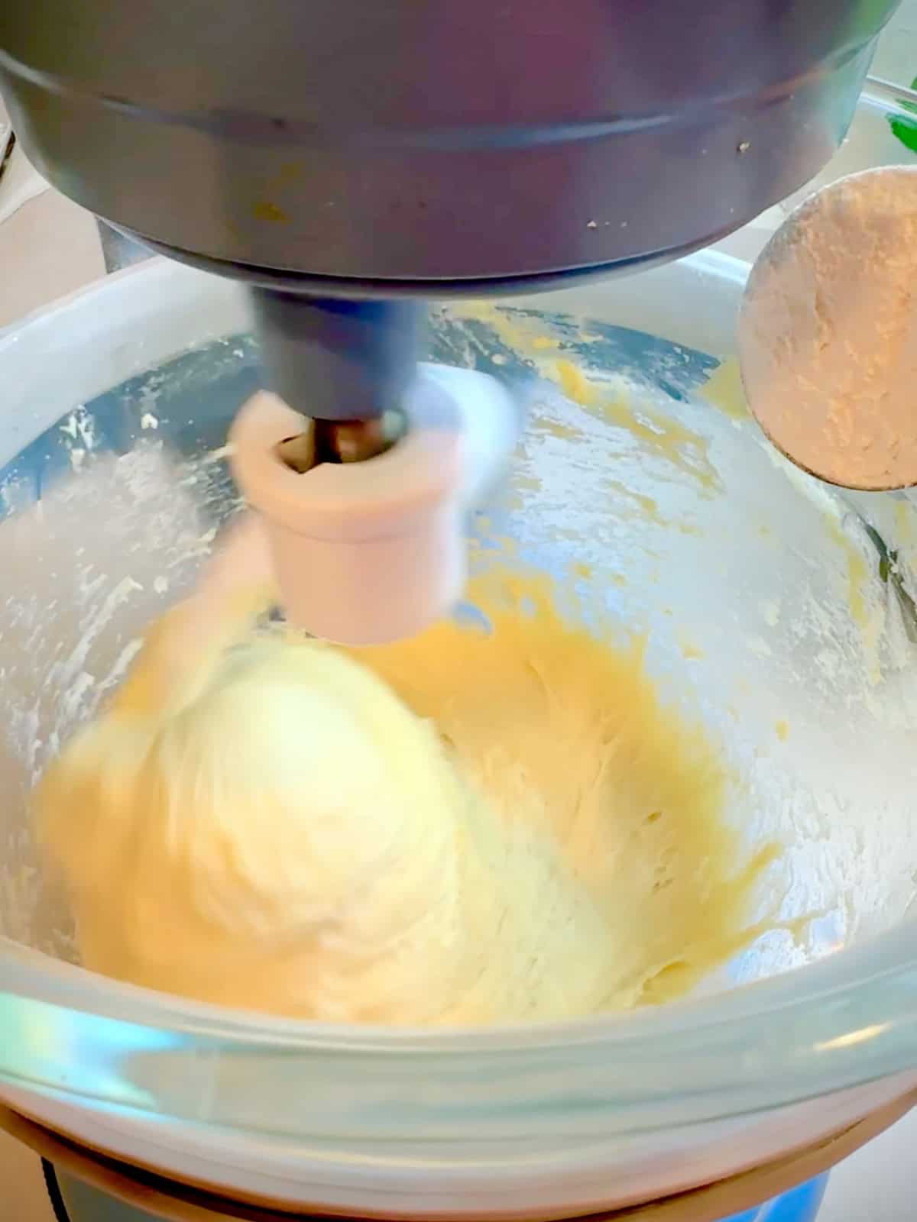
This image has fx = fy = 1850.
> Guess the length of the pale yellow dough at x=397, y=825.
Options: 0.390 m | 0.185 m
0.185 m
> Range to the metal shaft at x=338, y=352?
Options: 0.677 m | 0.290 m | 0.443 m
0.290 m
> I'd like the distance from the camera to the pale yellow dough at x=397, y=825.
Options: 0.460 m | 0.285 m
0.460 m
